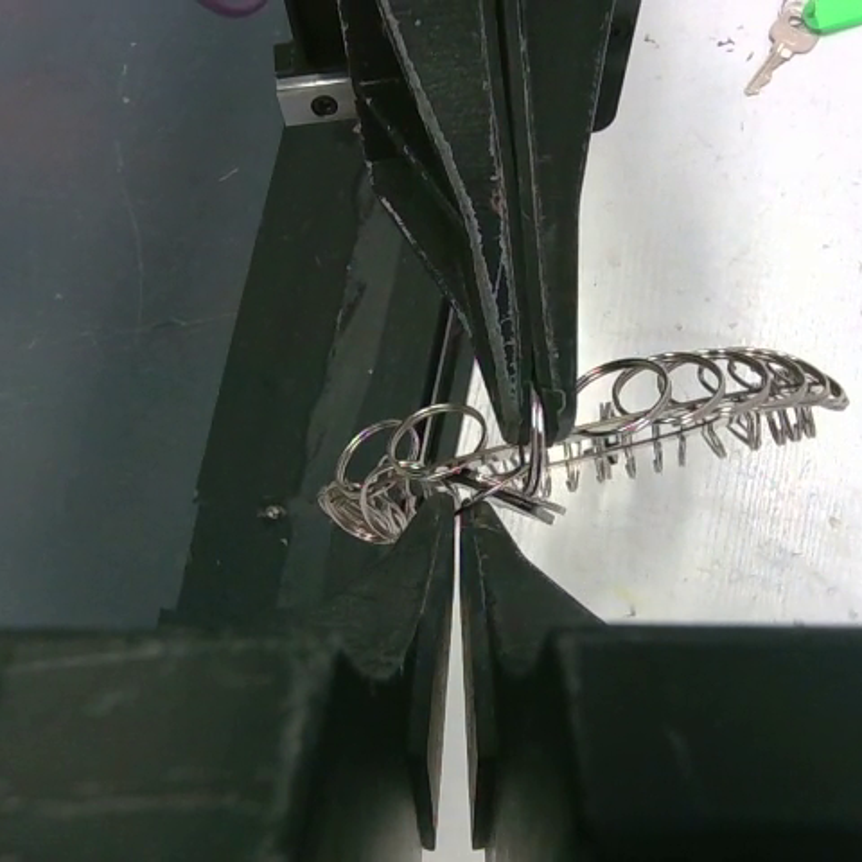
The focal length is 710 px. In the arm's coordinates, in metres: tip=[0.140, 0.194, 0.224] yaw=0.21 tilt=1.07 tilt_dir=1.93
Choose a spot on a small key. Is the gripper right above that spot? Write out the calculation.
Small key: at (791, 40)
Spot straight below the gripper: (574, 542)
Error right in the picture ≈ 0.125 m
Error up in the picture ≈ 0.269 m
Picture right, in the arm's axes = (cos(yaw), sin(yaw)) = (cos(0.21), sin(0.21)) = (0.978, 0.208)
Picture up, in the arm's axes = (-sin(yaw), cos(yaw)) = (-0.208, 0.978)
Move = error right · picture right + error up · picture up = 0.125 · (0.978, 0.208) + 0.269 · (-0.208, 0.978) = (0.066, 0.289) m
Target = tip + move = (0.140, 0.194) + (0.066, 0.289) = (0.206, 0.483) m
Length of the move = √(0.066² + 0.289²) = 0.296 m
Lined up (within 0.02 m)? 0.296 ≥ 0.02, so no
